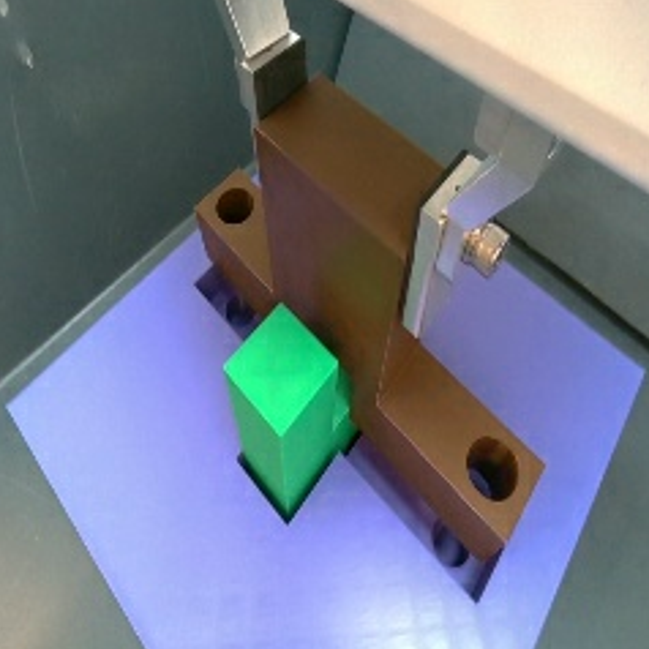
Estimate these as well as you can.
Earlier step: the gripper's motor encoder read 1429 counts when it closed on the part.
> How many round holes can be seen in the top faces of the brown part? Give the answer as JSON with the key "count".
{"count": 2}
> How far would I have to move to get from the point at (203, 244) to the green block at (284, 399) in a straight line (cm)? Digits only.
13.3
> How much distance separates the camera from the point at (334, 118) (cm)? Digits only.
13.8
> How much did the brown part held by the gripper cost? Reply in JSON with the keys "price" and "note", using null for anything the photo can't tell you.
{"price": null, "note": "The photo does not show what the part cost."}
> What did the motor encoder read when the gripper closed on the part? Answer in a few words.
1429 counts
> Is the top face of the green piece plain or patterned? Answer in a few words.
Plain, with no pattern
